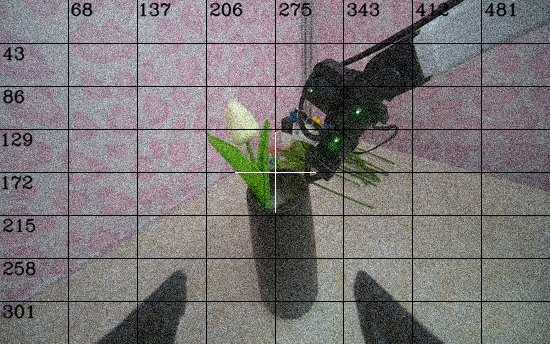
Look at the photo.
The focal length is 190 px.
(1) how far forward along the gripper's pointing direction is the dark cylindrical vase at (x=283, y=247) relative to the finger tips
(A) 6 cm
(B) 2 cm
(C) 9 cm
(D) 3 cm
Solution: C
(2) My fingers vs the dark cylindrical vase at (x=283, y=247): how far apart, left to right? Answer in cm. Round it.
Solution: Right 2 cm.
